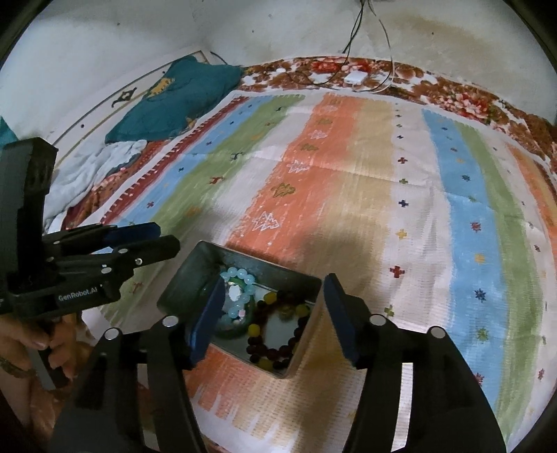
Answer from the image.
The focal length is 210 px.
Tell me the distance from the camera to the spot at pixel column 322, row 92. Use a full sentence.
From the viewpoint of this photo, the spot at pixel column 322, row 92 is 60.4 centimeters away.
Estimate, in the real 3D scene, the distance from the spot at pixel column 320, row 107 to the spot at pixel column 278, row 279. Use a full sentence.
The segment joining the spot at pixel column 320, row 107 and the spot at pixel column 278, row 279 has a length of 52.4 centimeters.
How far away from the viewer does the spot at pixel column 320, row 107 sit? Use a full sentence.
The camera depth at the spot at pixel column 320, row 107 is 53.2 centimeters.
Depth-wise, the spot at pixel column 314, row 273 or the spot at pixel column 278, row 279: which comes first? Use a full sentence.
Comparing the spot at pixel column 314, row 273 with the spot at pixel column 278, row 279, the nearer to the camera is the spot at pixel column 278, row 279.
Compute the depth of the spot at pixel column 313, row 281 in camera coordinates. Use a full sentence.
In camera coordinates, the spot at pixel column 313, row 281 has a depth of 18.1 centimeters.
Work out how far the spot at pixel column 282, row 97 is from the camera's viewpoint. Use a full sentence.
From the lens, the spot at pixel column 282, row 97 is about 63.2 centimeters away.
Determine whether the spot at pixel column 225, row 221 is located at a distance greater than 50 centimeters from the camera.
no
